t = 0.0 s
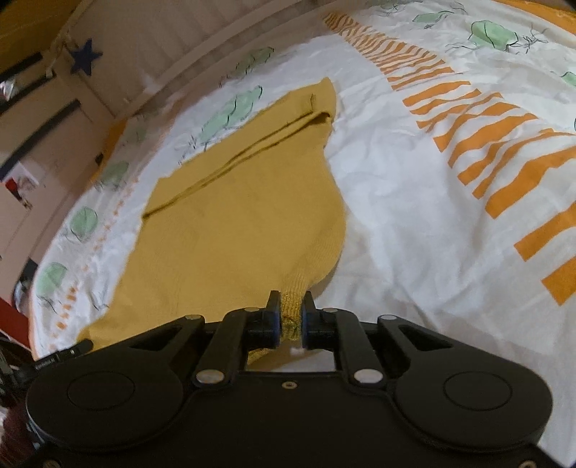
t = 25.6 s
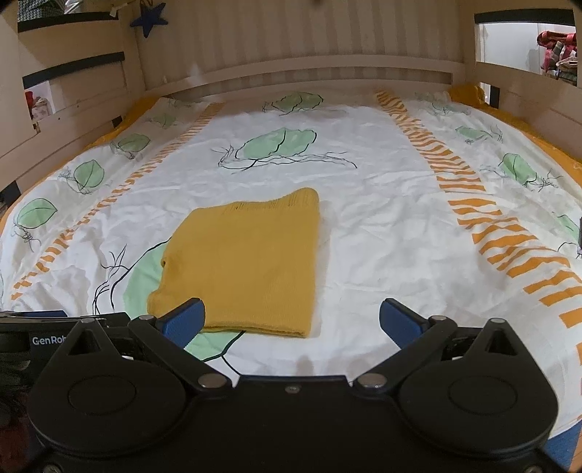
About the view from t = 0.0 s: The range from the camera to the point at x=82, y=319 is 38.9 centimetres.
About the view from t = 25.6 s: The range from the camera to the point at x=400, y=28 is 100.7 centimetres.
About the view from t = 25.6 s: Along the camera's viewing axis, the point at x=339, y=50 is 114.3 centimetres out.
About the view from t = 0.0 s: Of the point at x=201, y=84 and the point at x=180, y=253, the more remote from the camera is the point at x=201, y=84.
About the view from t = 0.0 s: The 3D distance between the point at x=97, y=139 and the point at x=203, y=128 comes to 99.7 centimetres.
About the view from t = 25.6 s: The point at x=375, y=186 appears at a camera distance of 47.2 centimetres.
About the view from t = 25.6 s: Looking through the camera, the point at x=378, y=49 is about 110.7 centimetres away.
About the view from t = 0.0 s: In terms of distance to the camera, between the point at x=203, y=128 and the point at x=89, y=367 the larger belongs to the point at x=203, y=128.
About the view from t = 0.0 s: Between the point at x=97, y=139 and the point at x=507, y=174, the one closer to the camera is the point at x=507, y=174.
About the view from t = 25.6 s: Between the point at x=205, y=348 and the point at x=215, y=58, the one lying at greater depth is the point at x=215, y=58.
